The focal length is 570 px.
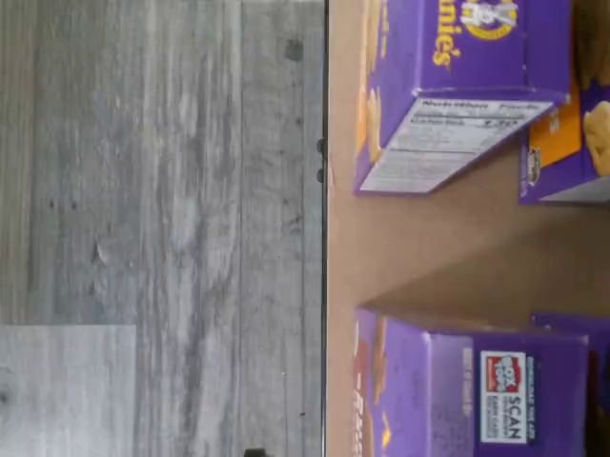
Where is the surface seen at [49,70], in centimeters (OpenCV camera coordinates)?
(-20.0, -12.8, 43.9)

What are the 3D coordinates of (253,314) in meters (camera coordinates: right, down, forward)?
(-0.045, 0.057, 0.429)

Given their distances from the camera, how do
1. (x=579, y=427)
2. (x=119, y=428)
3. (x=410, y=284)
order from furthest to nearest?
(x=119, y=428) → (x=410, y=284) → (x=579, y=427)

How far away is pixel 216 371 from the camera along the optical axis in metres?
0.425

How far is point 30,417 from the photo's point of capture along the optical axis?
16.48 inches

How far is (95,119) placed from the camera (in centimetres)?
43.7

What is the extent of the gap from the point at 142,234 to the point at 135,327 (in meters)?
0.068

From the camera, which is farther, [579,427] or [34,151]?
[34,151]

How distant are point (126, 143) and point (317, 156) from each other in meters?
0.145

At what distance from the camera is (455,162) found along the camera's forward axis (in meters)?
0.259

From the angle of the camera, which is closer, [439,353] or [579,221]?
[439,353]

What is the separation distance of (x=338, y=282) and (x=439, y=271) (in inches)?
2.53

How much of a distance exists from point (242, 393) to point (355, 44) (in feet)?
0.847

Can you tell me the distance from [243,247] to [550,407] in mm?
300

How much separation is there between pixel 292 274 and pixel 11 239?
20.9cm

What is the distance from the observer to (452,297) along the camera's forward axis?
36.2 centimetres

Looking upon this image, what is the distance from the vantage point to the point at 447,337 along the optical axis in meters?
0.163

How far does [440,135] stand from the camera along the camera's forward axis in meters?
0.214

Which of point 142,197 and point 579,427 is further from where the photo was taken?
point 142,197

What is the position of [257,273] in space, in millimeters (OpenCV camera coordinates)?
(-42, 26, 432)

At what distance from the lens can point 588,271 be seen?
363mm

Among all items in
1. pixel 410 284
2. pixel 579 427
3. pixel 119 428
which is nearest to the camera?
pixel 579 427

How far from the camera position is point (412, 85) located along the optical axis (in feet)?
0.573
